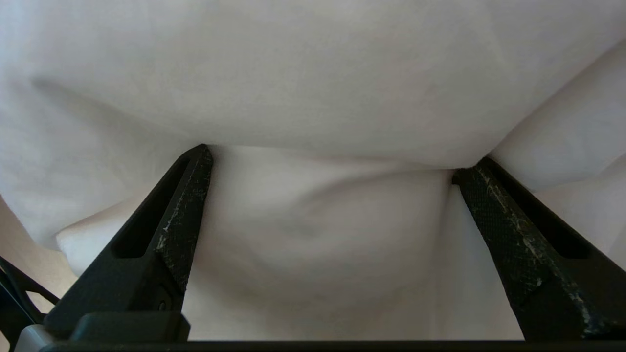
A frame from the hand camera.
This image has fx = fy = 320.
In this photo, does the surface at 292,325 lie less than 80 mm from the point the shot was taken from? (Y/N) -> N
